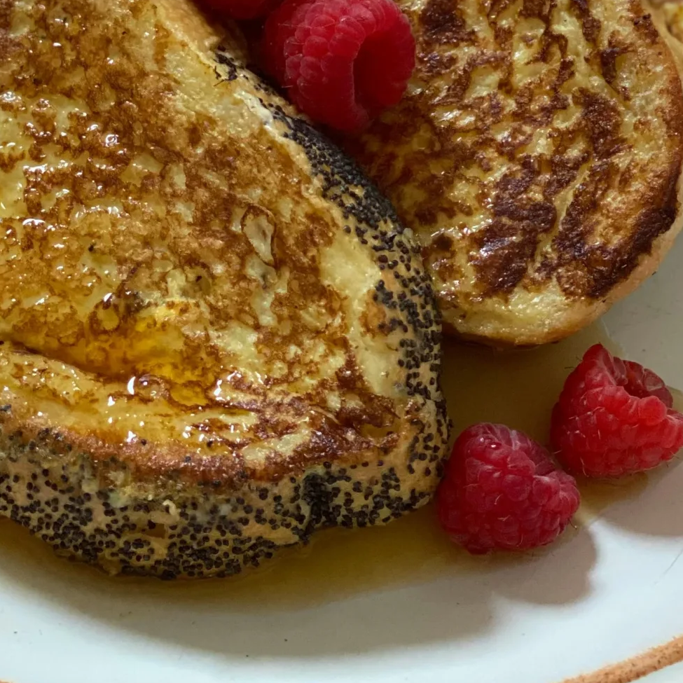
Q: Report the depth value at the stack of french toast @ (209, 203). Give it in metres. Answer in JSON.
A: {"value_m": 0.266}
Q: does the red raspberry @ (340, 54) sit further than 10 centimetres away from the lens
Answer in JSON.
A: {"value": true}
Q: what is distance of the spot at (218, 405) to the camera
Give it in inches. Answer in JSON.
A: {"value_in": 10.1}
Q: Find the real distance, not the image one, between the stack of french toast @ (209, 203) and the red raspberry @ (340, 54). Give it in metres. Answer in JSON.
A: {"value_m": 0.027}
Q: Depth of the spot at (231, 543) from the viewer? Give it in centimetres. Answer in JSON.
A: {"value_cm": 25.2}
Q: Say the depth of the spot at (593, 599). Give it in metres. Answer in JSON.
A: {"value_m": 0.254}
